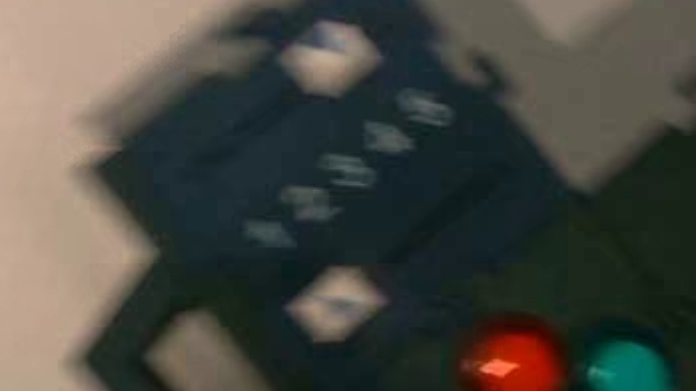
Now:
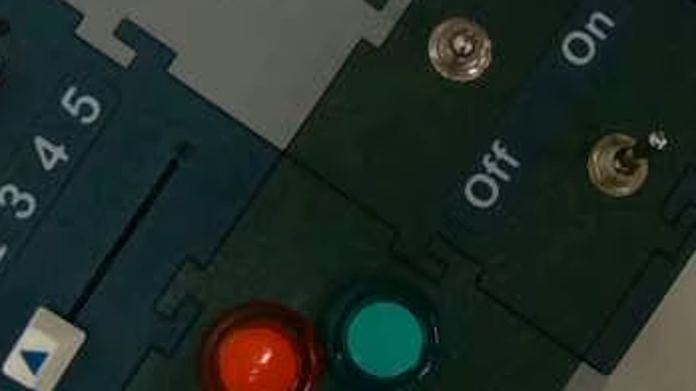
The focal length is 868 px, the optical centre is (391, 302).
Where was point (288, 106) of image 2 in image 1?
[592, 158]
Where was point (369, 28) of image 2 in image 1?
[673, 114]
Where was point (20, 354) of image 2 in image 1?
[329, 302]
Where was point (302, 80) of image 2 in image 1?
[611, 141]
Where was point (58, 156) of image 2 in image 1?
[405, 145]
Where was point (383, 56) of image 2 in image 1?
[682, 141]
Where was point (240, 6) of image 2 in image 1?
[577, 68]
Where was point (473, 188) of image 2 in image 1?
out of view
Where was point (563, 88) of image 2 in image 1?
out of view
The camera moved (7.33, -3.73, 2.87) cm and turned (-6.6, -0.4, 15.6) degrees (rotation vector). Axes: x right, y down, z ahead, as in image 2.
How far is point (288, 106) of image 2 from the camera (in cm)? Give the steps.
In image 1: (592, 158)
Lens distortion: small
Without the rotation = (592, 158) rotated by (6.6, 0.4, -15.6) degrees = (543, 2)
Shift in x = 543 - 288 = 255 px
Pixels from centre = 543 - 391 = 152 px
Depth = (focal length × move right - pixels from centre × move ahead) / shift = (868 × 7.33 - 152 × 2.87) / 255 = (6362.44 - 436.24) / 255 = 5926.2 / 255 = 23.2 cm
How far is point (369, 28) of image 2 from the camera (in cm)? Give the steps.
In image 1: (673, 114)
Lens distortion: small
Without the rotation = (673, 114) rotated by (6.6, 0.4, -15.6) degrees = (613, -67)
Shift in x = 613 - 369 = 244 px
Pixels from centre = 613 - 391 = 222 px
Depth = (focal length × move right - pixels from centre × move ahead) / shift = (868 × 7.33 - 222 × 2.87) / 244 = (6362.44 - 637.14) / 244 = 5725.3 / 244 = 23.5 cm
